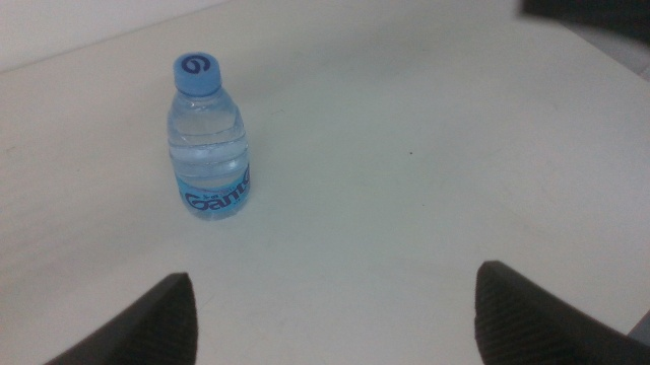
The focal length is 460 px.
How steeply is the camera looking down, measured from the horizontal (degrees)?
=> 53
